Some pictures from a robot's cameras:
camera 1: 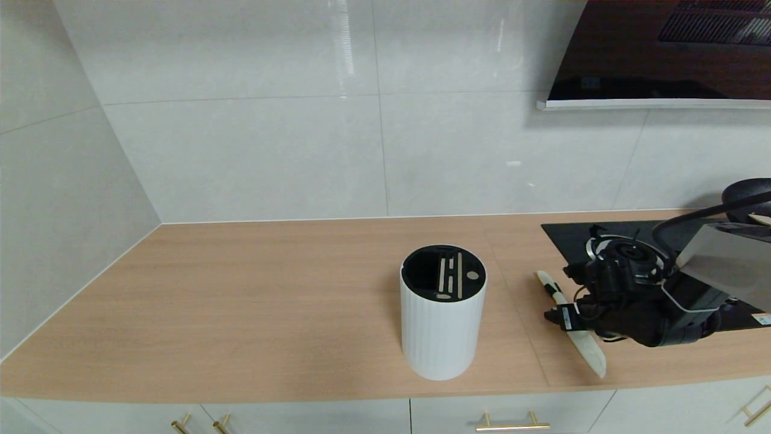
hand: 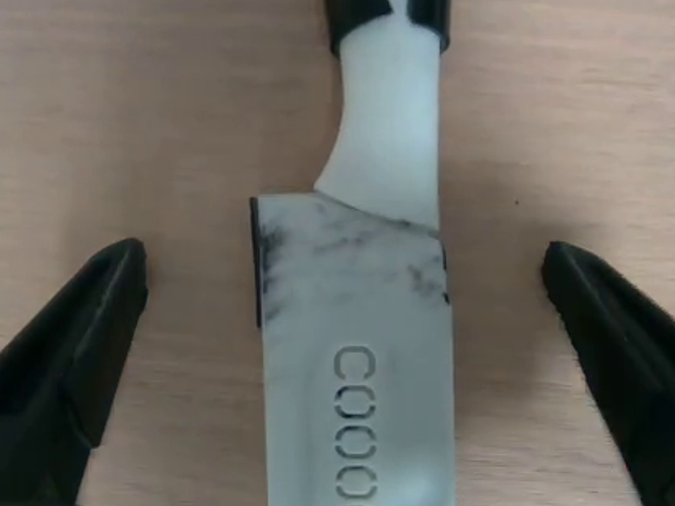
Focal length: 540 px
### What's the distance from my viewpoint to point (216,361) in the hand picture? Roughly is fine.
137 mm

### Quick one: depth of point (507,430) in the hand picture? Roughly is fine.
139 mm

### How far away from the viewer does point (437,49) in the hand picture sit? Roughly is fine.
133 mm

